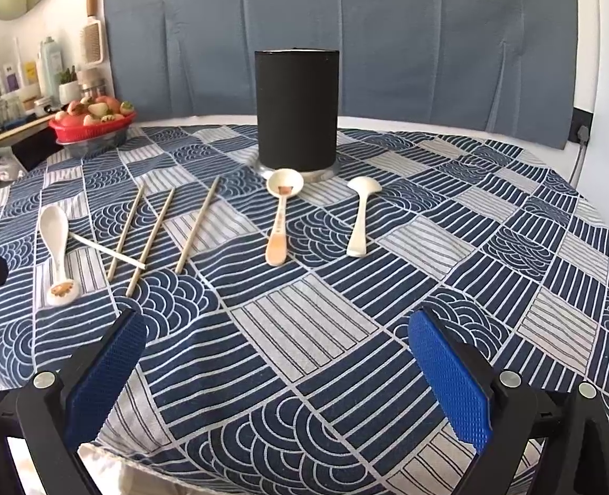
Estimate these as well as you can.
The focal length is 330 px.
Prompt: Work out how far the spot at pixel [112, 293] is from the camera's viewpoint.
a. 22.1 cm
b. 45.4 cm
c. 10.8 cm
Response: a.

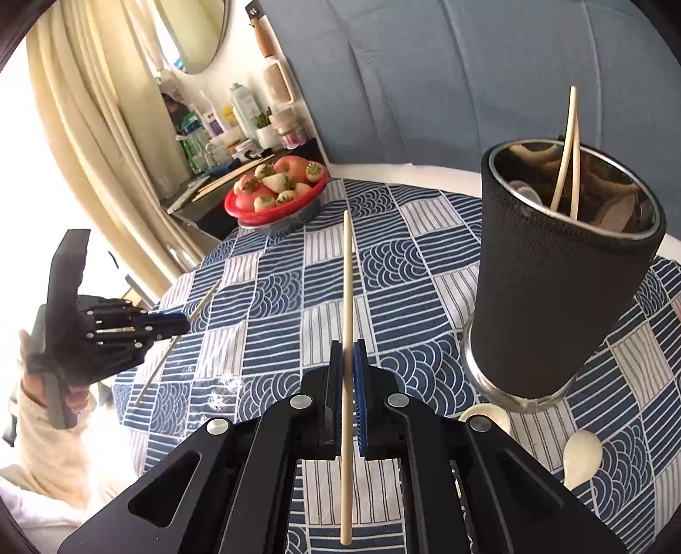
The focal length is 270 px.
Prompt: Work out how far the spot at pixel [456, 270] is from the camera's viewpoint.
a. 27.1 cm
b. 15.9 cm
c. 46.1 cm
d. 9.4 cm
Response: a.

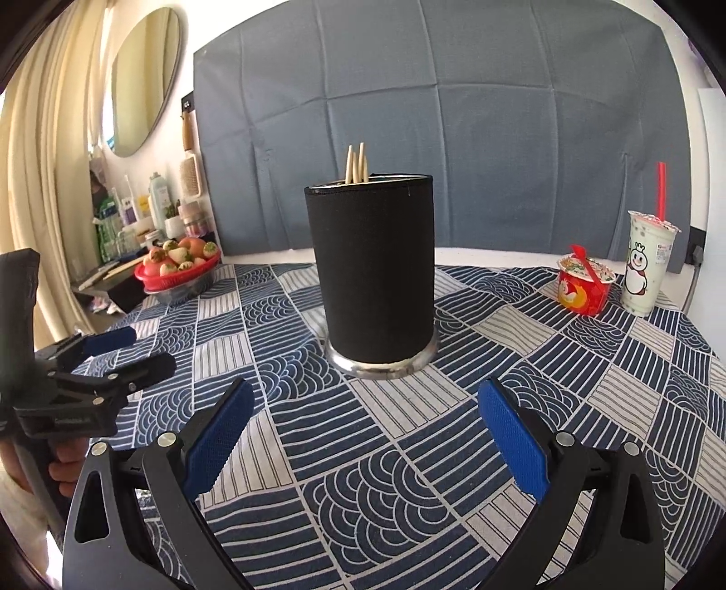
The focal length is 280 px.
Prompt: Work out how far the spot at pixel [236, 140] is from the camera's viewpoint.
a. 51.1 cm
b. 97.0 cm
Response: a.

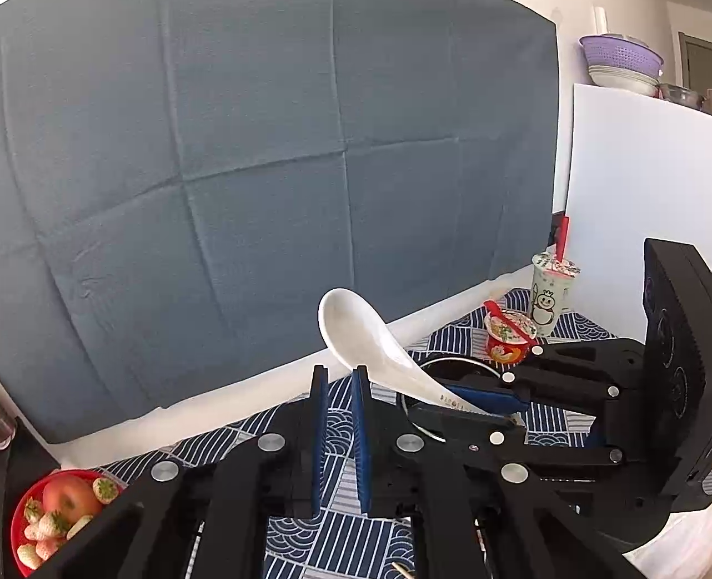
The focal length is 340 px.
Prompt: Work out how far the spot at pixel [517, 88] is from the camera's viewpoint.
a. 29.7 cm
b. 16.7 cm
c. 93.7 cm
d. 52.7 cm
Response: d.

